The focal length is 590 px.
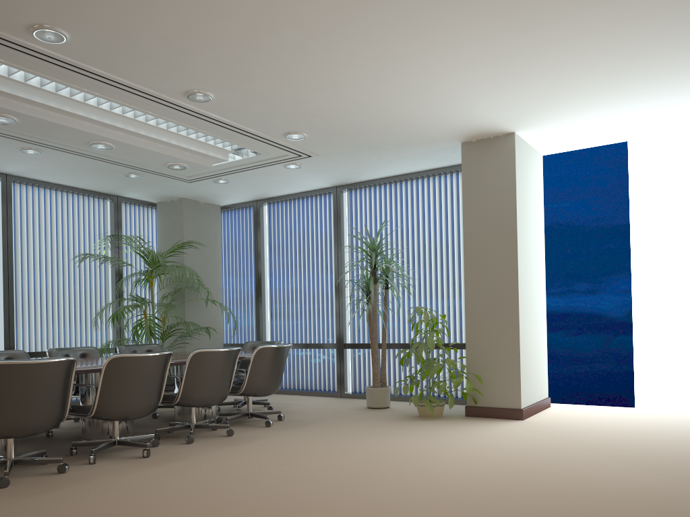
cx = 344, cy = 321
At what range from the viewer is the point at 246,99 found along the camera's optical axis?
5209 millimetres

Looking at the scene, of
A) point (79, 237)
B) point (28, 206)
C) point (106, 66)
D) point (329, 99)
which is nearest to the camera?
point (106, 66)

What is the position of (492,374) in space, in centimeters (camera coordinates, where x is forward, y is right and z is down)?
(642, 160, 57)

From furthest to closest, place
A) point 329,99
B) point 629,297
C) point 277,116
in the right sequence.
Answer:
point 629,297 > point 277,116 > point 329,99

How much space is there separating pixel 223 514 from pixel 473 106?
4199mm

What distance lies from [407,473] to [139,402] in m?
2.24

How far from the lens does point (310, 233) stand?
8.93 m

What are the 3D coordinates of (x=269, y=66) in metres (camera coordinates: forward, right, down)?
(4.57, -0.58, -1.96)

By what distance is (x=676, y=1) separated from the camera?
12.3ft

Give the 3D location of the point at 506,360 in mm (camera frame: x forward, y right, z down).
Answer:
(6339, 1722, 415)

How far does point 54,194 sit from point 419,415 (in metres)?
5.76

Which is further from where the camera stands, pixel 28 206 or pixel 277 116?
pixel 28 206

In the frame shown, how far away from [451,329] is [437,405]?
4.91 feet

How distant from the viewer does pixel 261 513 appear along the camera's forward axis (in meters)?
3.31

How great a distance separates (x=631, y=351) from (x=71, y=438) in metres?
29.9

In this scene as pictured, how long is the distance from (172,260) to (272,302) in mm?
1673

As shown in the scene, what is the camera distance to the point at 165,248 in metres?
9.28

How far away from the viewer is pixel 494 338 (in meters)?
6.41

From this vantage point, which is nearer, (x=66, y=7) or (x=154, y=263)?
(x=66, y=7)

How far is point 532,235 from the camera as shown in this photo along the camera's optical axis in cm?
675

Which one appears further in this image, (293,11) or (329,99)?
(329,99)

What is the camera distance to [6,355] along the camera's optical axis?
612 centimetres

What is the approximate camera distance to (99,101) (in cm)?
529
